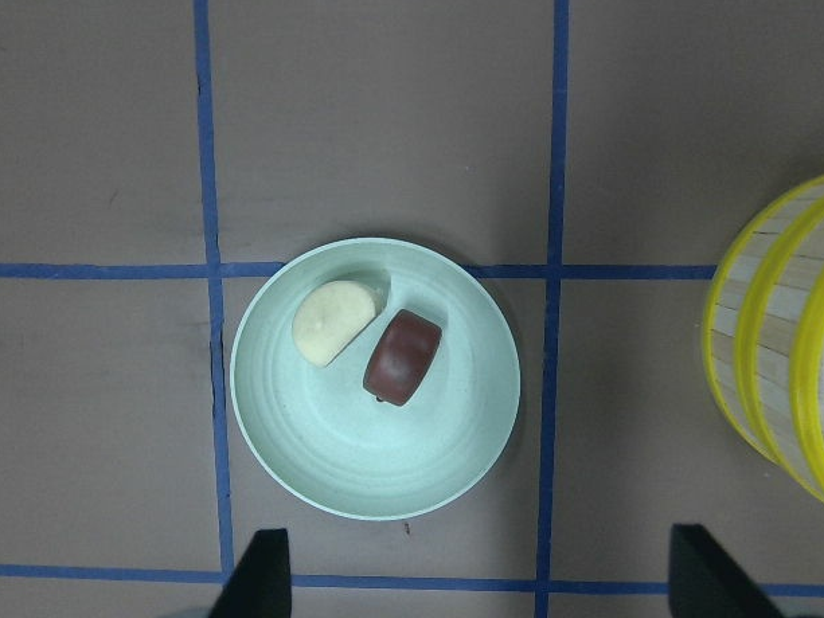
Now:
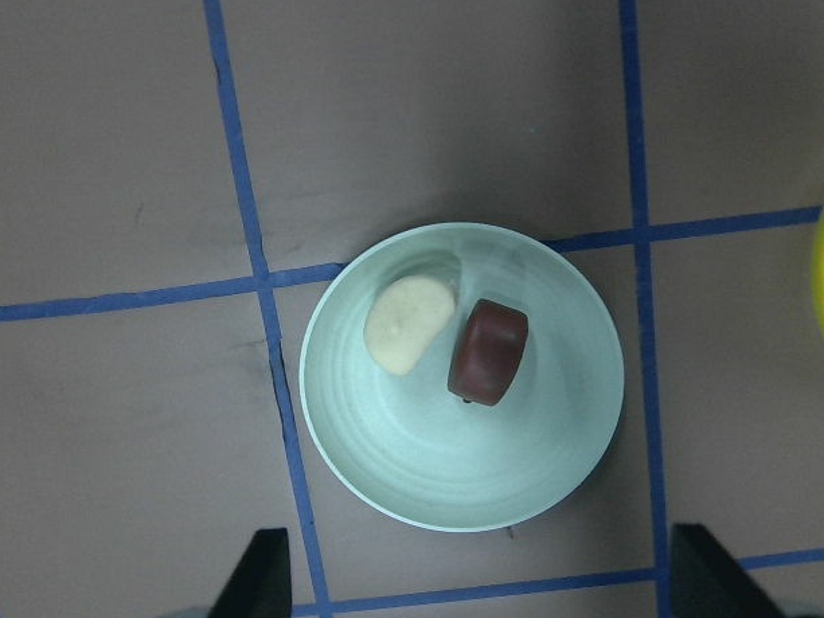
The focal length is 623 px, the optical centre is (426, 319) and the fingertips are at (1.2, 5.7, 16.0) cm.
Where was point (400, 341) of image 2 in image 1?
[322, 335]
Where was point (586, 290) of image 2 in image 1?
[495, 313]
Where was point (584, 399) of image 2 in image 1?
[484, 412]
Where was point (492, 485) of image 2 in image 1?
[394, 481]
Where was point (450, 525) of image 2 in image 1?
[351, 512]
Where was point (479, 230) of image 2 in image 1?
[406, 248]
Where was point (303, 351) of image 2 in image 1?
[237, 335]
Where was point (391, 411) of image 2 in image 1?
[313, 401]
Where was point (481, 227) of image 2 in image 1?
[408, 246]
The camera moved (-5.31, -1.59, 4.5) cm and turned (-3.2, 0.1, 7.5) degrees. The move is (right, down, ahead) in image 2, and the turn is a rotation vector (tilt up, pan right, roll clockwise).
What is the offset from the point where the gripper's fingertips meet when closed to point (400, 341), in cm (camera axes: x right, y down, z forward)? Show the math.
Match in image 1: (322, 335)
Lens distortion: small
With the camera's turn undone = (322, 335) rotated by (3.2, -0.1, -7.5) degrees = (322, 314)
Shift in x = 322 - 400 = -78 px
Pixels from centre = 322 - 426 = -104 px
Depth = (focal length · move right - pixels from centre · move ahead) / shift = (623 · (-5.31) - (-104) · 4.5) / (-78) = (-3308.13 - (-468)) / (-78) = -2840.13 / (-78) = 36.4 cm
Right of the camera = (x - centre x) · depth / focal length = (400 - 426) · 36.4 / 623 = -1.5 cm
Down from the camera = (y - centre y) · depth / focal length = (341 - 319) · 36.4 / 623 = 1.3 cm
Offset = (right, down, depth) - fingertips = (-1.5, 1.3, 36.4) - (1.2, 5.7, 16.0) = (-2.7, -4.4, 20.4) cm
Would the fingertips close on that exact spot? no
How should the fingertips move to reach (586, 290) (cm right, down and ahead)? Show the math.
Match in image 1: (495, 313)
Lens distortion: small
With the camera's turn undone = (495, 313) rotated by (3.2, -0.1, -7.5) degrees = (490, 269)
Shift in x = 490 - 586 = -96 px
Pixels from centre = 490 - 426 = 64 px
Depth = (focal length · move right - pixels from centre · move ahead) / shift = (623 · (-5.31) - 64 · 4.5) / (-96) = (-3308.13 - 288) / (-96) = -3596.13 / (-96) = 37.5 cm
Right of the camera = (x - centre x) · depth / focal length = (586 - 426) · 37.5 / 623 = 9.6 cm
Down from the camera = (y - centre y) · depth / focal length = (290 - 319) · 37.5 / 623 = -1.7 cm
Offset = (right, down, depth) - fingertips = (9.6, -1.7, 37.5) - (1.2, 5.7, 16.0) = (8.4, -7.4, 21.5) cm
Would the fingertips close on that exact spot? no
